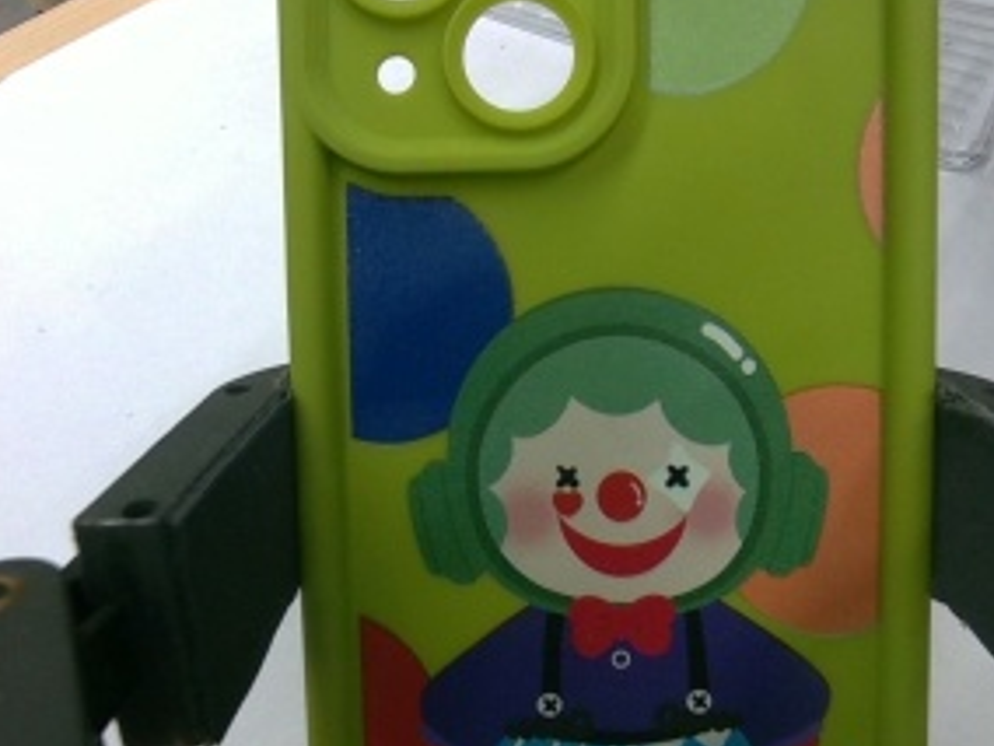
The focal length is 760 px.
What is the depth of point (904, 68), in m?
0.078
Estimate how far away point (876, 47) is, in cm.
7.9
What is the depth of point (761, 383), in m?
0.081
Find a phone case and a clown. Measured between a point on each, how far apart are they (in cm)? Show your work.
Phone case: pixel (610, 117), depth ≈ 7.8 cm
Clown: pixel (621, 488), depth ≈ 8.1 cm
Difference across the image ≈ 3.8 cm
Depth difference = 8.1 - 7.8 = 0.3 cm
Total distance = √(difference across the image² + depth difference²) = √(3.8² + 0.3²) = 3.8 cm
